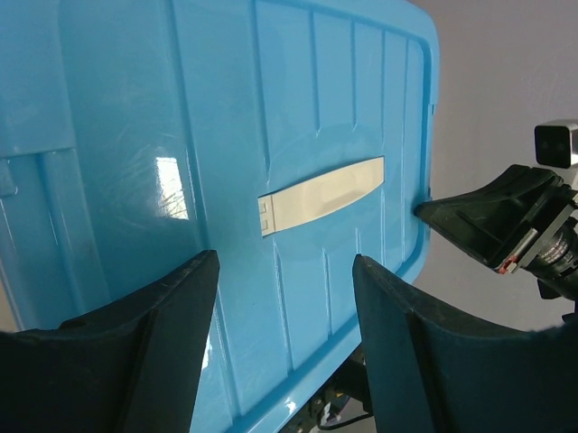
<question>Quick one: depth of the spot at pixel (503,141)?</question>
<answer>70.1 centimeters from the camera.</answer>
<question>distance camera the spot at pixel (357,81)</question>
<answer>It's roughly 22.0 centimeters from the lens.</answer>
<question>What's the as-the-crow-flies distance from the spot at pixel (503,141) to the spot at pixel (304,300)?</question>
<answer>About 67.5 centimeters apart.</answer>
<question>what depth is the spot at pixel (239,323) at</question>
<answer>17.0 centimeters.</answer>
